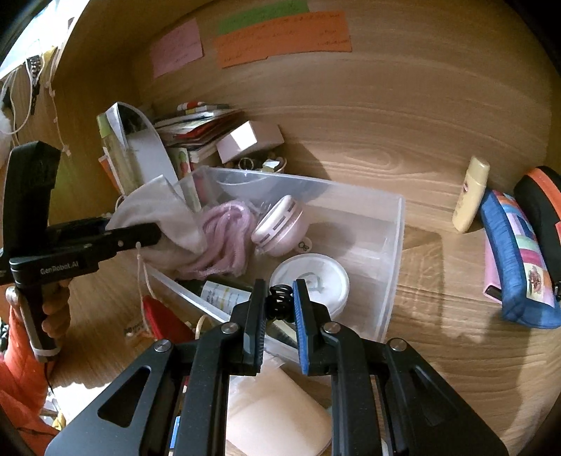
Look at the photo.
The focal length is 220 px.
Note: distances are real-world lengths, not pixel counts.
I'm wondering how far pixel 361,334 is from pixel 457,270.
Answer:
13.9 cm.
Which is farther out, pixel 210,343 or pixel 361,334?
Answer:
Pixel 361,334.
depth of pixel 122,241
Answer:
13.8 cm.
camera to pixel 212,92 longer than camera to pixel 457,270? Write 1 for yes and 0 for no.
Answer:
1
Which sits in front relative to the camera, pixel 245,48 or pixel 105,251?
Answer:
Pixel 105,251.
